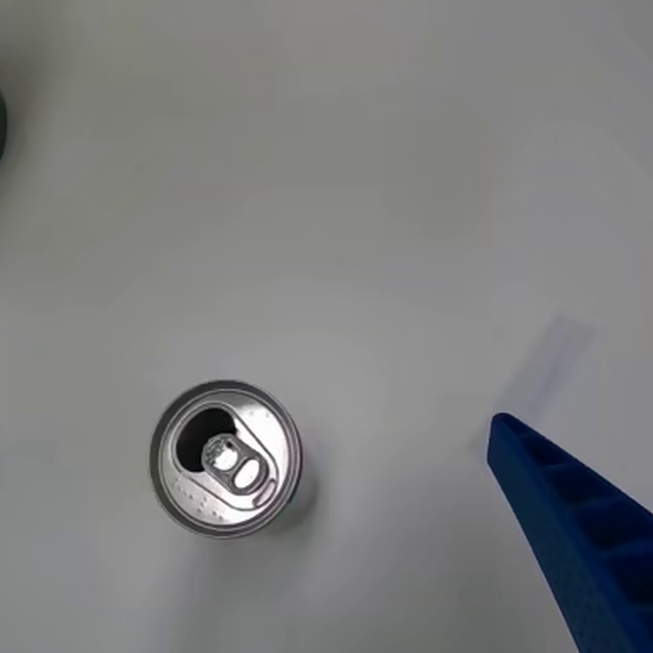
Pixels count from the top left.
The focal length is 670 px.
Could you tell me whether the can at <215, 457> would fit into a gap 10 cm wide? Yes
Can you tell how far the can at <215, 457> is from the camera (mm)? 227 mm
